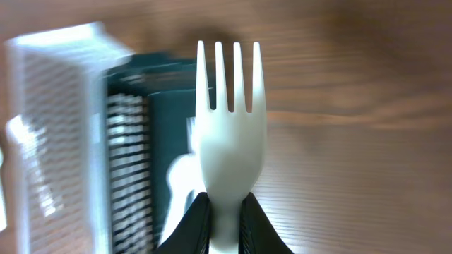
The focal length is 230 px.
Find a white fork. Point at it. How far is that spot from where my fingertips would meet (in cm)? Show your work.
Where the fingertips would meet: at (223, 210), depth ≈ 9.5 cm
White fork: at (231, 131), depth ≈ 8.7 cm
Forward = object depth - fingertip depth = 8.7 - 9.5 = -0.8 cm
Right of the fingertips ≈ 0.3 cm
Down from the fingertips ≈ -3.3 cm
Distance = √(forward² + right² + down²) = √((-0.8)² + 0.3² + (-3.3)²) = 3.4 cm
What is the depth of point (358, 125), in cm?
26.2
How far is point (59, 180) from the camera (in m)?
0.371
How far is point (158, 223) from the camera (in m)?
0.313
